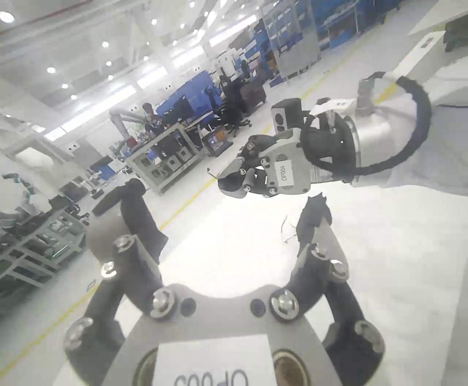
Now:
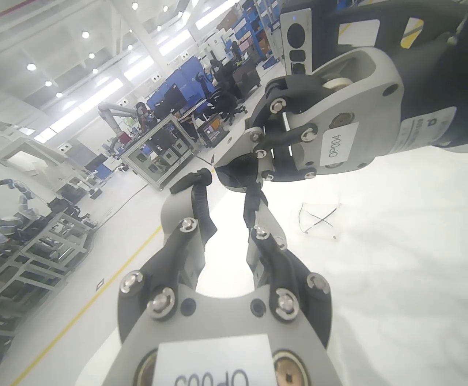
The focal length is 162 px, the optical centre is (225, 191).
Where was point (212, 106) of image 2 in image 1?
[219, 117]
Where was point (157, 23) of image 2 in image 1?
[173, 38]
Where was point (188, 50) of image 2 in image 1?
[200, 65]
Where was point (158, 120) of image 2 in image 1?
[165, 128]
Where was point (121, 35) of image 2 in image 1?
[139, 47]
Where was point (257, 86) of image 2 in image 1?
[263, 102]
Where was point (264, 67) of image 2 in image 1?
[270, 85]
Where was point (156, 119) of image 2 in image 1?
[163, 127]
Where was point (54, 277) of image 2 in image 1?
[46, 275]
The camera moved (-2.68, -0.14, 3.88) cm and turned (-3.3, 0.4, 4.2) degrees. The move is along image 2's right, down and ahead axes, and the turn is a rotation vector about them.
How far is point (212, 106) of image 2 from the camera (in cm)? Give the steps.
Same point in image 1: (219, 117)
Lens distortion: small
Corrected for the turn = (219, 117) rotated by (3.3, -0.4, -4.2) degrees = (212, 106)
Shift in x = 212 - 212 = 0 px, too small to triangulate
Depth ≈ 354.8 cm
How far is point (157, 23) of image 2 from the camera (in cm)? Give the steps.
Same point in image 1: (173, 38)
Lens distortion: small
Corrected for the turn = (173, 38) rotated by (3.3, -0.4, -4.2) degrees = (157, 24)
Shift in y = 24 - 23 = 1 px, too small to triangulate
Depth ≈ 502.1 cm
